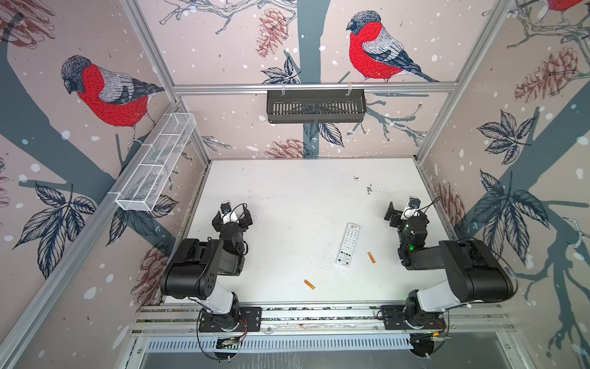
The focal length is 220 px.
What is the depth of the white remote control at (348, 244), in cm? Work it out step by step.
Edge pixels: (343, 265), (352, 224)
Actual size ~ 17.7 cm
Size in pixels = sqrt((352 - 343)**2 + (265 - 224)**2) = 42 px
Depth = focal length * actual size / size in pixels = 220 * 17.7 / 42 = 92.7 cm
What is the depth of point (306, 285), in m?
0.83
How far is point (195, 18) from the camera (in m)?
0.80
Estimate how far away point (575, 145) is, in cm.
53.4
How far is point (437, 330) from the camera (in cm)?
71.9
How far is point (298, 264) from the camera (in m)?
0.87
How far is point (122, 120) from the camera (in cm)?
73.1
